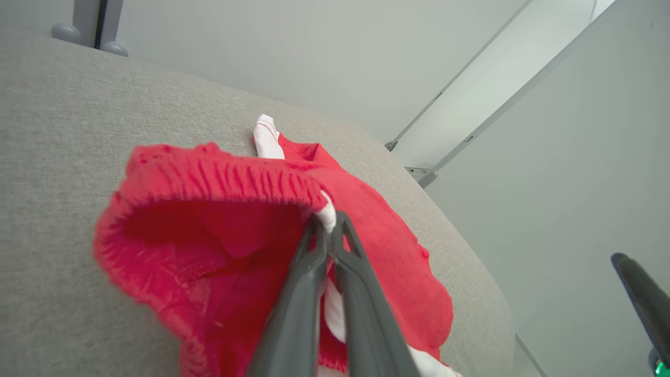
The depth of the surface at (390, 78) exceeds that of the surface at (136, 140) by twenty-seven inches.
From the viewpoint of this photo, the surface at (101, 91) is seven inches away.
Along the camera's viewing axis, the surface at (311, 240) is four inches out.
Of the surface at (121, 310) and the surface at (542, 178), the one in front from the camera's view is the surface at (121, 310).
